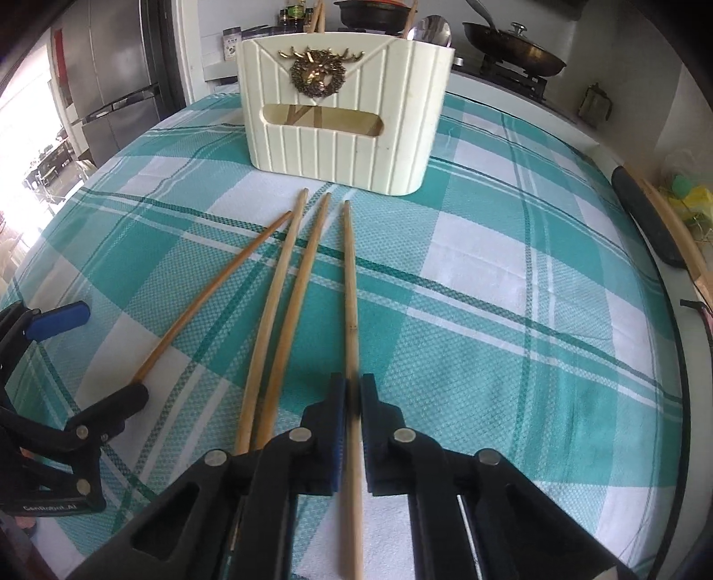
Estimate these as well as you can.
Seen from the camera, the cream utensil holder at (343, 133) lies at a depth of 166 millimeters.
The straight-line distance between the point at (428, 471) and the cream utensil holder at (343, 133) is 199 millimeters.
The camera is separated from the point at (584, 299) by 163 millimeters.
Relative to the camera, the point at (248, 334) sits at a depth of 137 millimeters.
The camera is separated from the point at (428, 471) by 60 millimeters.
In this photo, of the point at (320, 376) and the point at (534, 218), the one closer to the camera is the point at (320, 376).
